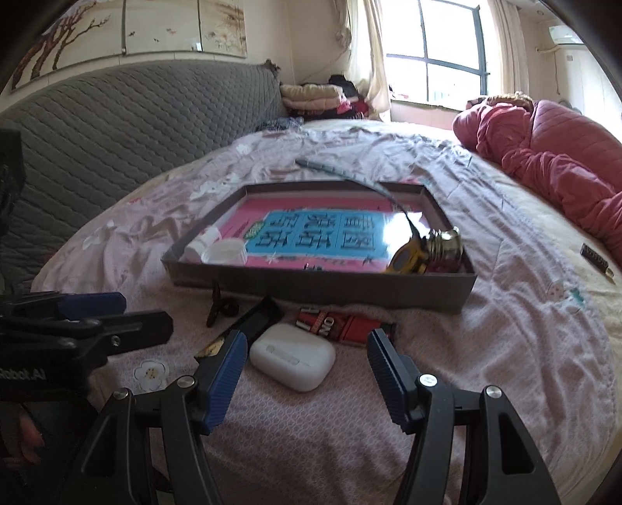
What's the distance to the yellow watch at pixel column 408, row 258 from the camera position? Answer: ~178 millimetres
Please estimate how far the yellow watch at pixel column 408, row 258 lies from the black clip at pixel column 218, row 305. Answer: ~168 millimetres
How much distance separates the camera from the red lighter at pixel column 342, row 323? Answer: ~181 millimetres
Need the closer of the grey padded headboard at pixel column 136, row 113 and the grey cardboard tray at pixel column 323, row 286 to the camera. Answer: the grey cardboard tray
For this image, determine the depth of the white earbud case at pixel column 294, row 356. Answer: ~148 millimetres
